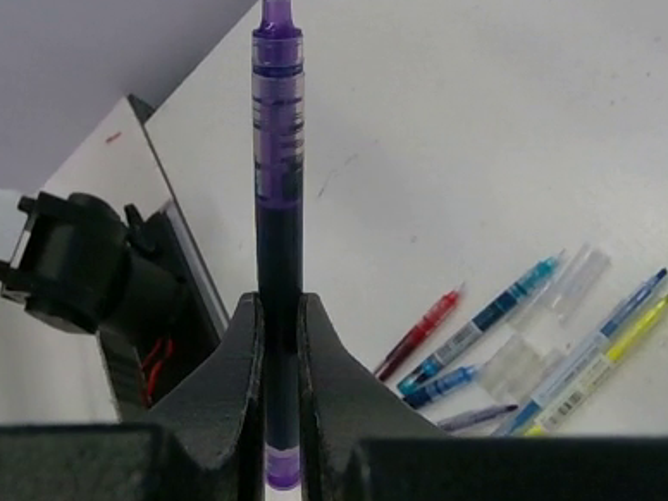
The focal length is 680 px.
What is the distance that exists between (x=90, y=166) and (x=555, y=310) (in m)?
0.527

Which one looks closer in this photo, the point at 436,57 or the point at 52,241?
the point at 52,241

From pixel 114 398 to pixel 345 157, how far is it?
0.271 meters

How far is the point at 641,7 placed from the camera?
415 millimetres

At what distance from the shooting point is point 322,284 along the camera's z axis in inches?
18.80

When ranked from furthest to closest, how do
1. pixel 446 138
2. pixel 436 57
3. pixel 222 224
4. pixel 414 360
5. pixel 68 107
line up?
1. pixel 68 107
2. pixel 222 224
3. pixel 436 57
4. pixel 446 138
5. pixel 414 360

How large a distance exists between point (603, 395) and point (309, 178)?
26.9cm

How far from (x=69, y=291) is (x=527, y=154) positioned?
30.8cm

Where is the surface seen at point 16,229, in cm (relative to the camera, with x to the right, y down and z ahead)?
(-20.9, -1.3, 43.2)

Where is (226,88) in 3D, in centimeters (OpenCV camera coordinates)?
(-10.4, -15.6, 64.0)

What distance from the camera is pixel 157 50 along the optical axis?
0.705 metres

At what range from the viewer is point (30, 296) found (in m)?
0.436

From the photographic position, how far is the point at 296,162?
0.422 ft

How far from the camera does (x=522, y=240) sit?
0.403 meters

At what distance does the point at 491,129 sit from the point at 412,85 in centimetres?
8.4

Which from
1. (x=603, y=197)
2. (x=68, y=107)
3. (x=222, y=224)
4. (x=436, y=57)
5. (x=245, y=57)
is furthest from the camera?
(x=68, y=107)

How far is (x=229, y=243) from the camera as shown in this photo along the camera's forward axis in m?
0.550

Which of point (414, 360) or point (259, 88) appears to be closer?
point (259, 88)

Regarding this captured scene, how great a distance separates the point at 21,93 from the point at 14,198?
11.48 inches

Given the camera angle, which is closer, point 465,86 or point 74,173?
point 465,86

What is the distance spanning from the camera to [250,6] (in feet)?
2.352

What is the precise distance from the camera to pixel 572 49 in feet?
1.419

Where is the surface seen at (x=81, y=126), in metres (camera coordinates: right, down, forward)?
(-0.279, -0.137, 0.726)
